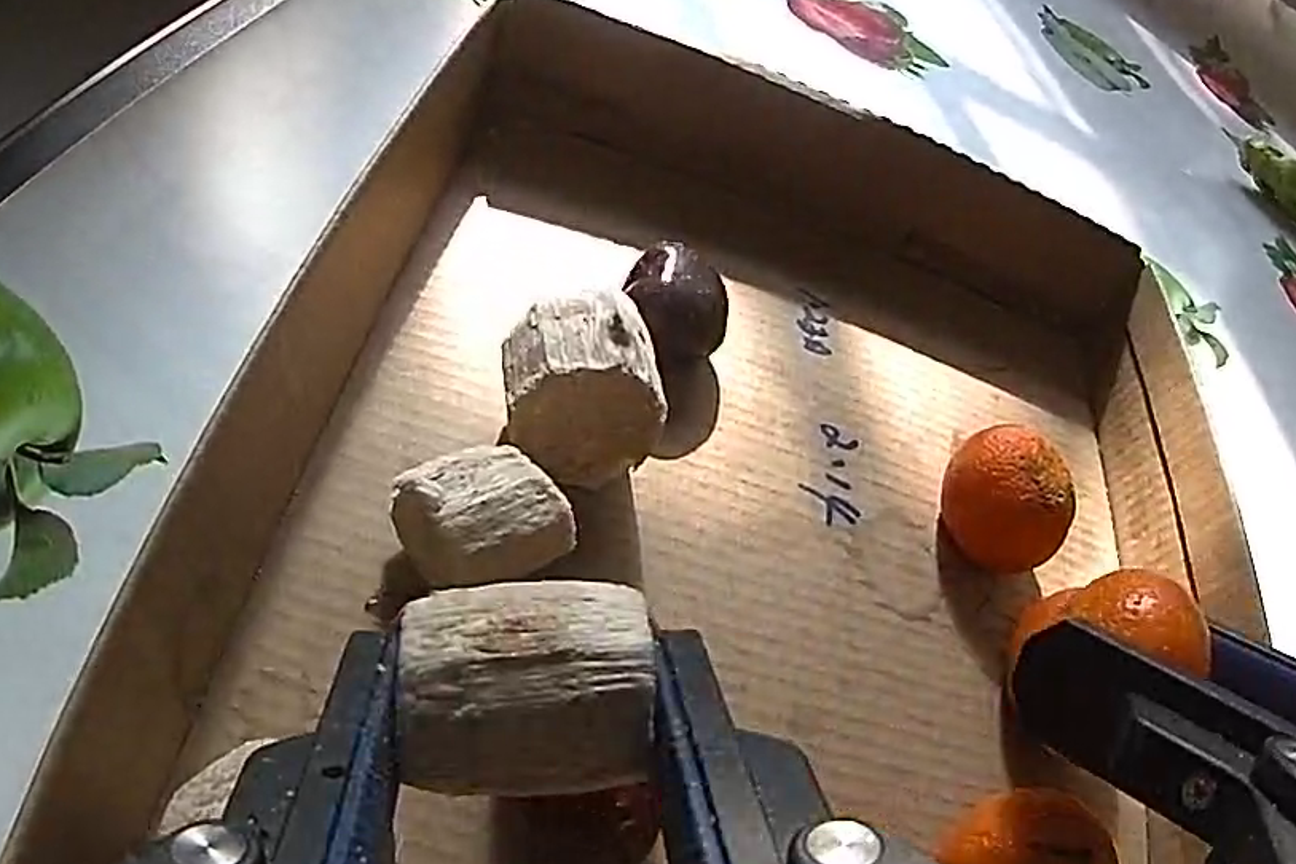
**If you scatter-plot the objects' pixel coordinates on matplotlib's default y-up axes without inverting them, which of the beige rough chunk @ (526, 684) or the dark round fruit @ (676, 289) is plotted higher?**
The beige rough chunk.

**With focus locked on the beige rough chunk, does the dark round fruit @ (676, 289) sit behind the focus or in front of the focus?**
Behind the focus.

